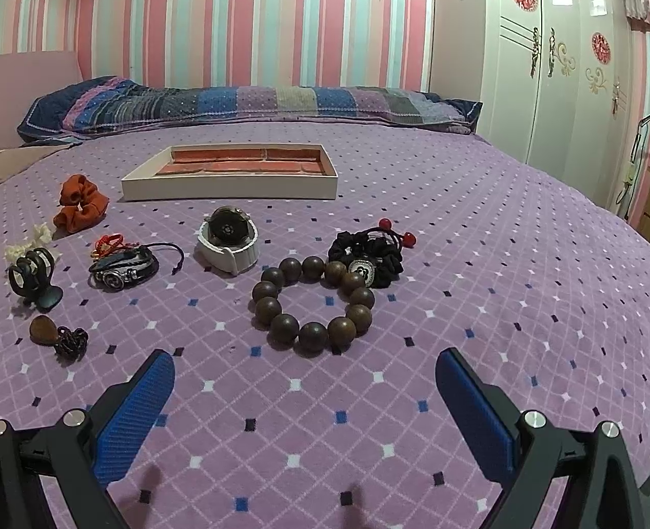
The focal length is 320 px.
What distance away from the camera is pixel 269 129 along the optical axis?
39.76 inches

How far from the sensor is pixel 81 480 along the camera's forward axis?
3.9 cm

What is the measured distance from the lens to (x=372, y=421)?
6.69 inches

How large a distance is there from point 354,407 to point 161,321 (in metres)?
0.151

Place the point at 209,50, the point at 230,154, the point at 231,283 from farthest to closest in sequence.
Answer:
the point at 209,50 > the point at 230,154 > the point at 231,283

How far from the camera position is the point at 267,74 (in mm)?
1620

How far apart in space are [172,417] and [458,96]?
1856 millimetres

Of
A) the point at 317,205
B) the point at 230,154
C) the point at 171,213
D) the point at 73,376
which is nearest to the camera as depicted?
the point at 73,376

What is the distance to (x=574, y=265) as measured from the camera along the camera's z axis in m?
0.335

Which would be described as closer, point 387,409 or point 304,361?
point 387,409

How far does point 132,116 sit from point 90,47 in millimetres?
1043

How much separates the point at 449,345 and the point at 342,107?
123.1cm

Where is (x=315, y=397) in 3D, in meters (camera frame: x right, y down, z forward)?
(-0.005, 0.081, 0.180)

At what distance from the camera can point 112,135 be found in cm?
103.4

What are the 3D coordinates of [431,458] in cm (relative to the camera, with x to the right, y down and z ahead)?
(6.4, 11.2, 15.2)

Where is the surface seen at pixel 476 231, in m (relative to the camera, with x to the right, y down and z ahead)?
(0.210, -0.044, 0.402)

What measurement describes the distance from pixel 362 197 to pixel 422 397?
35.2 centimetres

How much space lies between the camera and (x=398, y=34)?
5.149 feet

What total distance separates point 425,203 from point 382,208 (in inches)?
3.38

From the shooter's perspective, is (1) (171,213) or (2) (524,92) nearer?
(1) (171,213)

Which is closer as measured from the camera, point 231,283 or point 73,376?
point 73,376

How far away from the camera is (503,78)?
1.221 meters

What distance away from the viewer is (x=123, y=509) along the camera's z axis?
0.339 feet
